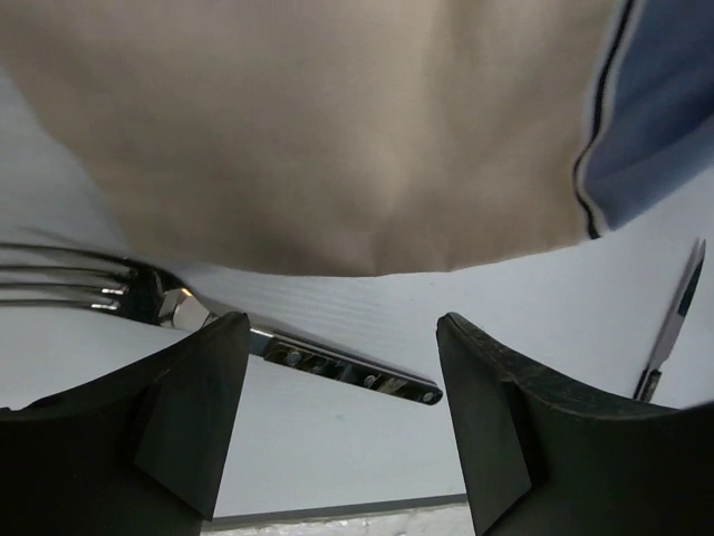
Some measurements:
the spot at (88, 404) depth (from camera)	73 millimeters
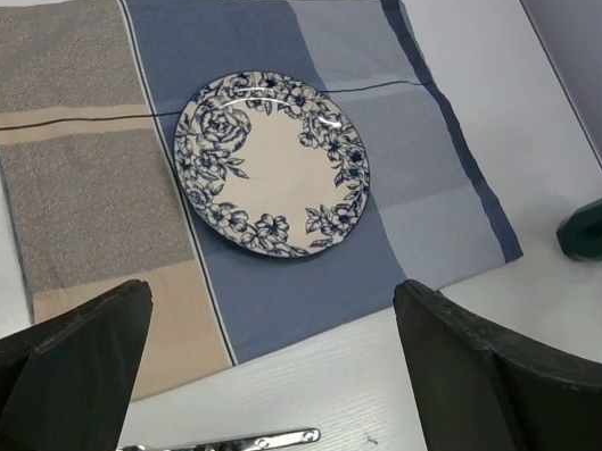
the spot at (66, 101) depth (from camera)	415 millimeters
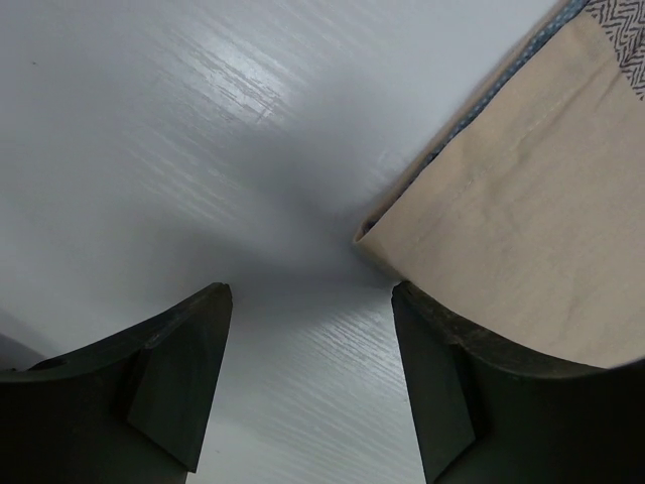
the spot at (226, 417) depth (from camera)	160 millimeters
